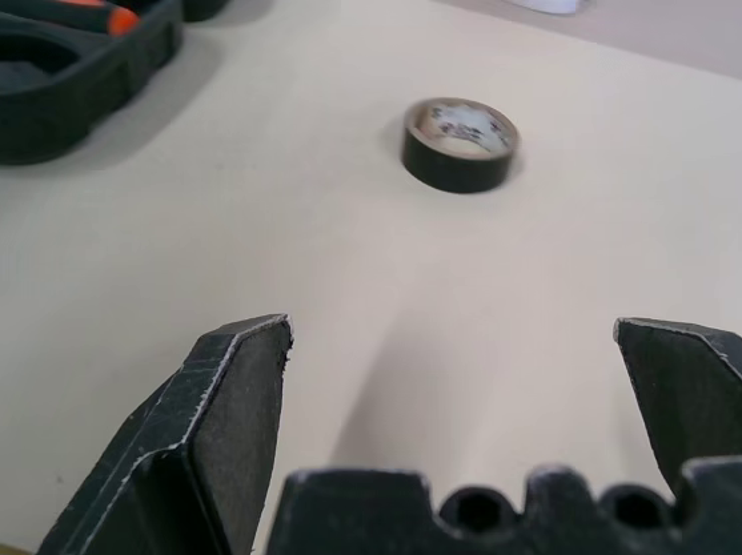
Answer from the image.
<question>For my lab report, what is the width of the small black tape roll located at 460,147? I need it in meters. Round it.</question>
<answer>~0.05 meters.</answer>
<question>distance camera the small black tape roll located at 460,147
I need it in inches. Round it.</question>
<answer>~9 inches.</answer>
